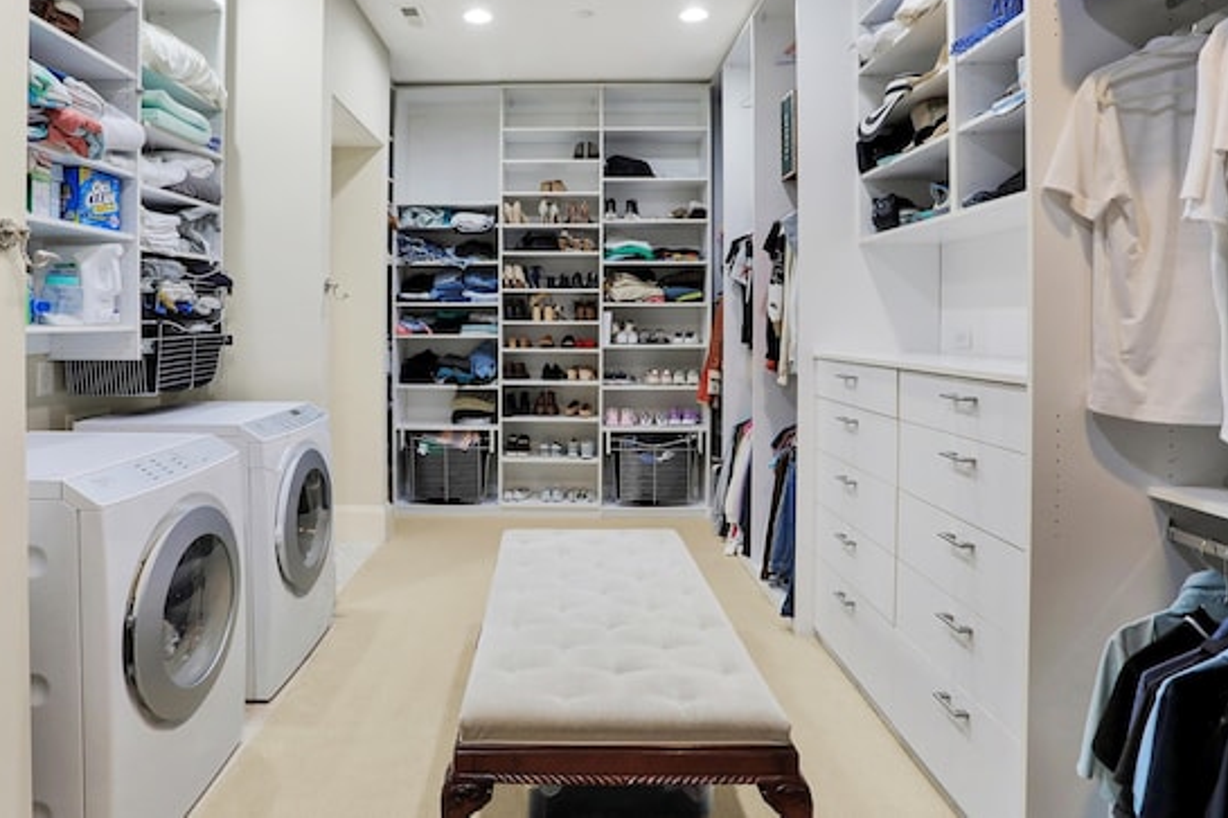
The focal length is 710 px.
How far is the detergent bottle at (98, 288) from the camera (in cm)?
198.1
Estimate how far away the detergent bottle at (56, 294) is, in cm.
190.2
